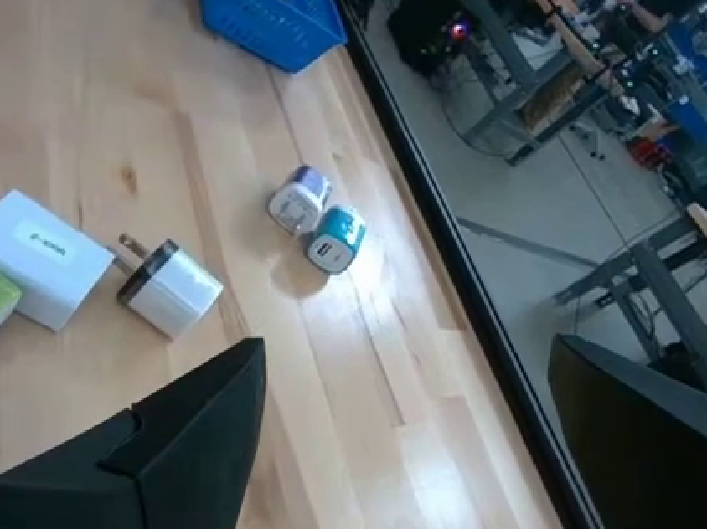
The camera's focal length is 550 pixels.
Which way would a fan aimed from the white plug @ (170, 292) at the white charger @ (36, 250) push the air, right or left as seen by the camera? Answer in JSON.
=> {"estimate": "left"}
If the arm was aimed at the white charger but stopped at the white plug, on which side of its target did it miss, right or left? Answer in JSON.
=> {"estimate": "right"}
